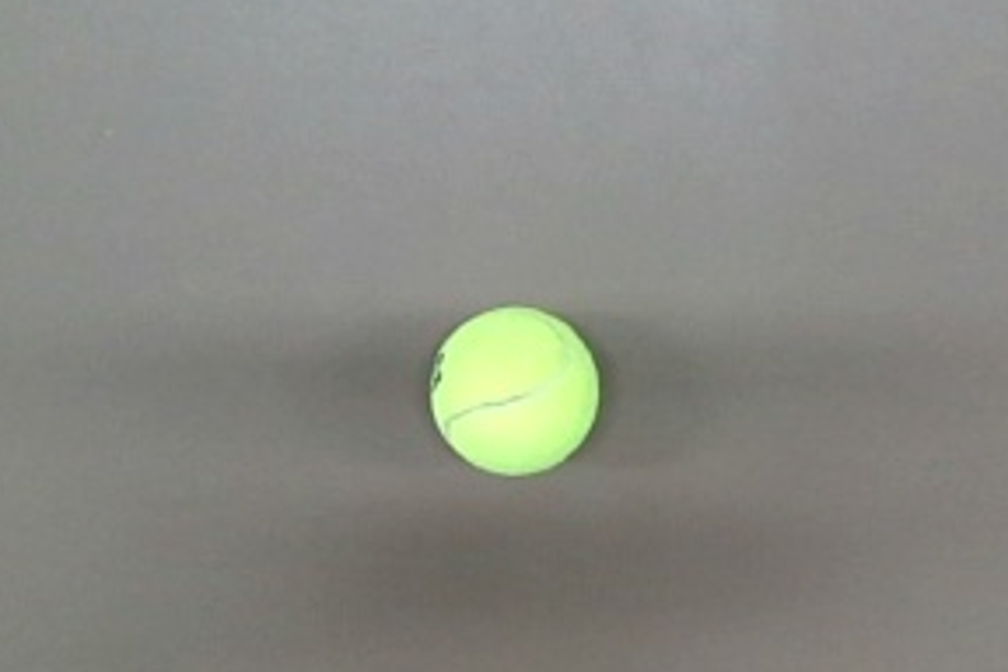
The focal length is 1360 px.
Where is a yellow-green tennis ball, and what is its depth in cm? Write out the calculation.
Location: (516, 372)
Edge pixels: (514, 309), (514, 474)
Size in pixels = 474 - 309 = 165 px
Real size ≈ 6.2 cm
Depth = focal length · real size / size in pixels = 1360 · 6.2 / 165 = 51.1 cm
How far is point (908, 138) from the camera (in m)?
0.55
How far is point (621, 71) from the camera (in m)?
0.54
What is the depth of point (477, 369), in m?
0.50
